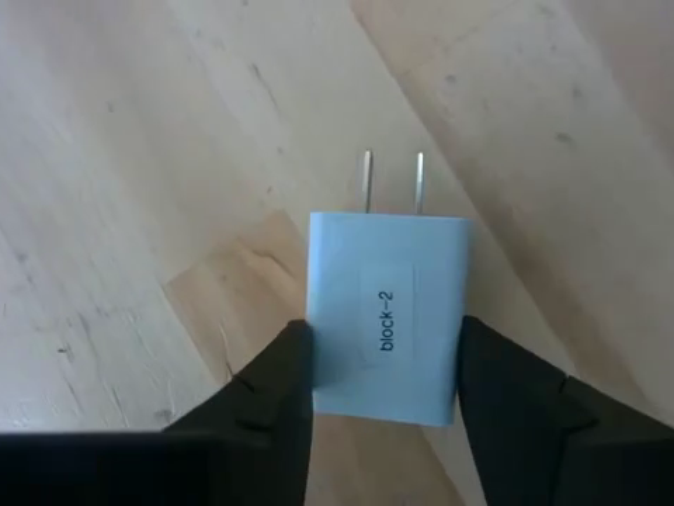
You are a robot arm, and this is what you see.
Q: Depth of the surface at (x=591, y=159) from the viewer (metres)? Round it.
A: 0.11
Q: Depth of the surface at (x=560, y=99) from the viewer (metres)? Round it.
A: 0.11
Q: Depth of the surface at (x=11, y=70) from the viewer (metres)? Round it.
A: 0.13
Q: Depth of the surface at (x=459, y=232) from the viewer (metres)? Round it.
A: 0.09
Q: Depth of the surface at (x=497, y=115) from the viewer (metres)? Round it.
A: 0.11
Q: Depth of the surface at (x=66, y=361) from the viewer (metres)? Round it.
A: 0.13
